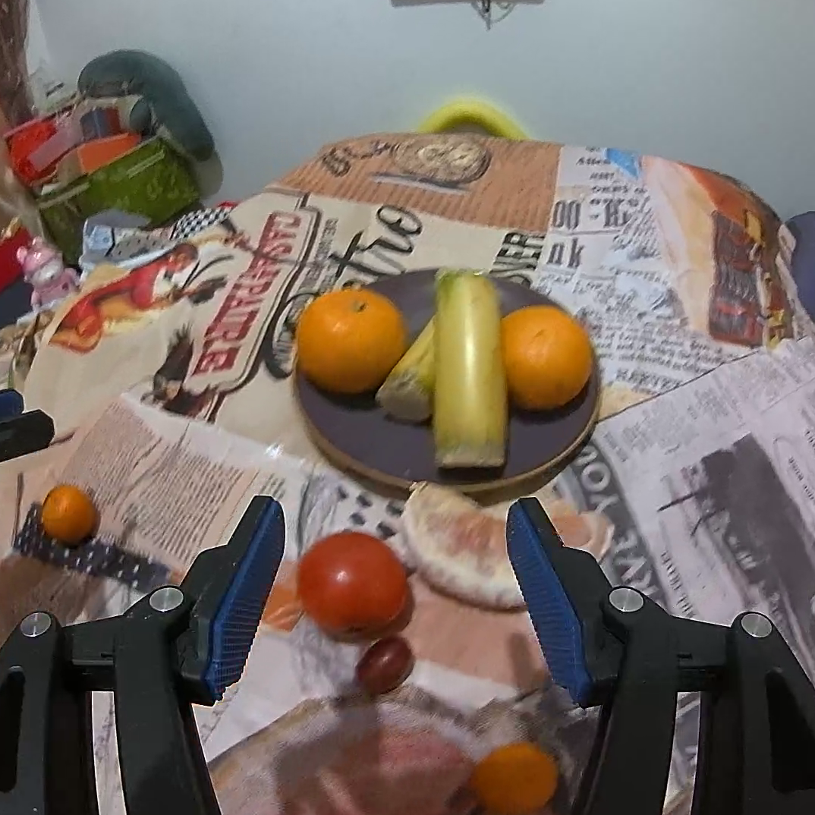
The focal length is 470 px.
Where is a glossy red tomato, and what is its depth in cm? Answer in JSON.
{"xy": [353, 588], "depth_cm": 17.8}
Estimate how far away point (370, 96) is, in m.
1.178
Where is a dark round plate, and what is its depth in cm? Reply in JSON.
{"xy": [378, 448], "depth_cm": 26.0}
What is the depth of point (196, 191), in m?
1.524
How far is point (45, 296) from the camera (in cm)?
77.6
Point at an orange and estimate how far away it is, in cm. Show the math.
Location: (353, 335)
Edges: (296, 341), (407, 341)
Apparent size = 407 - 296 = 111 px
Actual size ~ 6.5 cm
Depth = focal length * actual size / apparent size = 470 * 6.5 / 111 = 27.5 cm
